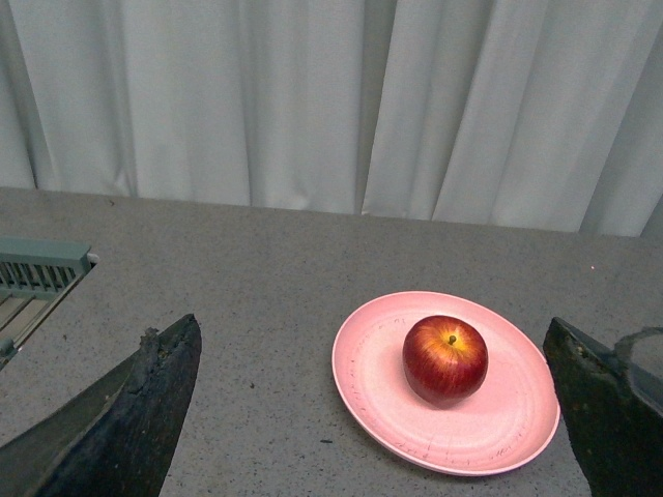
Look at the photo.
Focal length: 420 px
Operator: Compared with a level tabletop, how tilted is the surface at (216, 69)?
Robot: 89 deg
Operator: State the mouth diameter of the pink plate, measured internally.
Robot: 21.3 centimetres
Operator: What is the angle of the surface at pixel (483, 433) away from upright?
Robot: 87 deg
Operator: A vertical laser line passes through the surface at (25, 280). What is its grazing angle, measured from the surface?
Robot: 5 deg
